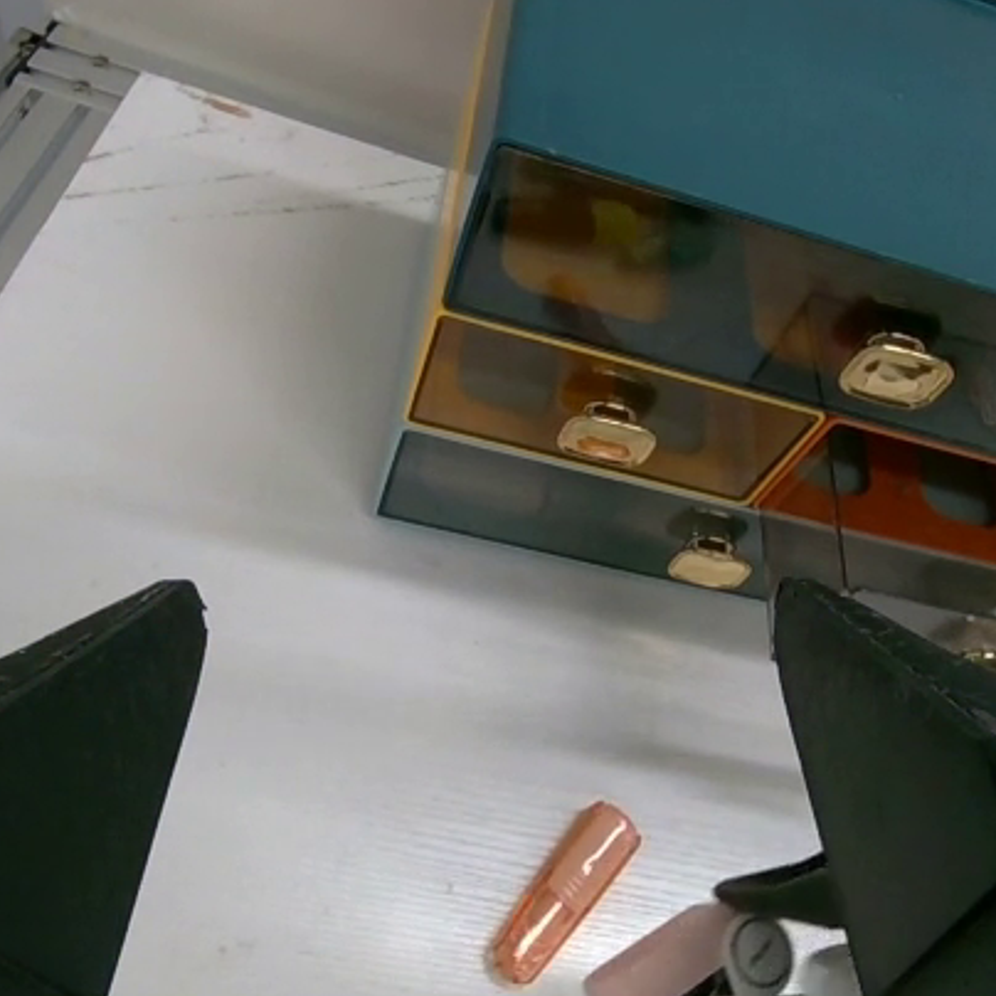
The estimated width of the small gold drawer knob at x=893, y=371 is 4 centimetres.
The range from the camera to the small gold drawer knob at x=893, y=371 is 35 centimetres.
